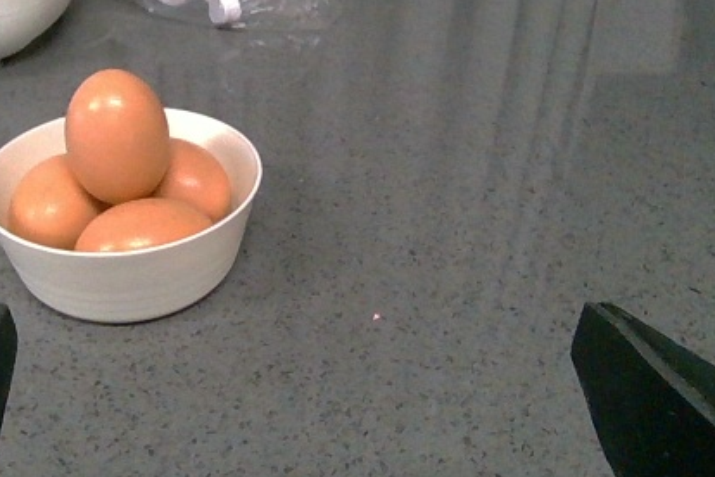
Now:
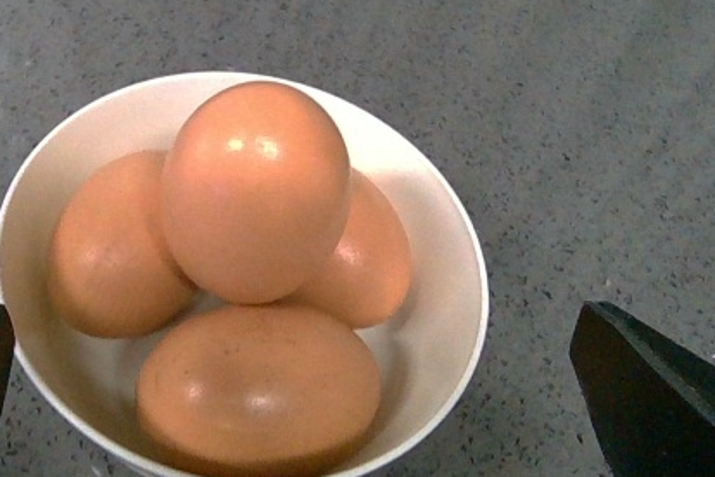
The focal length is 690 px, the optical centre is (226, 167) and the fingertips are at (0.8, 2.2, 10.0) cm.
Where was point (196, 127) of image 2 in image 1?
[72, 108]
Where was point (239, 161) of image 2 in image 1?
[98, 111]
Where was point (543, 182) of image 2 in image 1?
[327, 154]
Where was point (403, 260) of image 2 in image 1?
[224, 184]
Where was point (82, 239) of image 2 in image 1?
[28, 204]
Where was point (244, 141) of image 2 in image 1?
[99, 102]
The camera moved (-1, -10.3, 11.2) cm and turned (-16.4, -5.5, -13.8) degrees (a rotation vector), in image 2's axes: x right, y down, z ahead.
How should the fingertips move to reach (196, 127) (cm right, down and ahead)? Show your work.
Same point in image 1: (72, 108)
Lens distortion: small
Without the rotation = (72, 108) rotated by (16.4, 5.5, 13.8) degrees = (175, -128)
Parallax in y = -128 − 127 = -255 px
Pixels from centre = -128 − 167 = -295 px
Depth = (focal length × move down − pixels from centre × move ahead) ÷ parallax = (690 × (-10.3) − (-295) × 11.2) ÷ (-255) = (-7107 − (-3304)) ÷ (-255) = -3803 ÷ (-255) = 14.9 cm
Right of the camera = (x − centre x) × depth ÷ focal length = (196 − 226) × 14.9 ÷ 690 = -0.6 cm
Down from the camera = (y − centre y) × depth ÷ focal length = (127 − 167) × 14.9 ÷ 690 = -0.9 cm
From the fingertips = (right, down, depth) − fingertips = (-0.6, -0.9, 14.9) − (0.8, 2.2, 10.0) = (-1.4, -3.1, 4.9) cm
Between the fingers? no
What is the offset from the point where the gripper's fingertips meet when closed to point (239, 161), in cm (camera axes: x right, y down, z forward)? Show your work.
Same point in image 1: (98, 111)
Lens distortion: small
Without the rotation = (98, 111) rotated by (16.4, 5.5, 13.8) degrees = (201, -118)
Parallax in y = -118 − 161 = -279 px
Pixels from centre = -118 − 167 = -285 px
Depth = (focal length × move down − pixels from centre × move ahead) ÷ parallax = (690 × (-10.3) − (-285) × 11.2) ÷ (-279) = (-7107 − (-3192)) ÷ (-279) = -3915 ÷ (-279) = 14.0 cm
Right of the camera = (x − centre x) × depth ÷ focal length = (239 − 226) × 14.0 ÷ 690 = 0.3 cm
Down from the camera = (y − centre y) × depth ÷ focal length = (161 − 167) × 14.0 ÷ 690 = -0.1 cm
From the fingertips = (right, down, depth) − fingertips = (0.3, -0.1, 14.0) − (0.8, 2.2, 10.0) = (-0.5, -2.3, 4.0) cm
Between the fingers? no
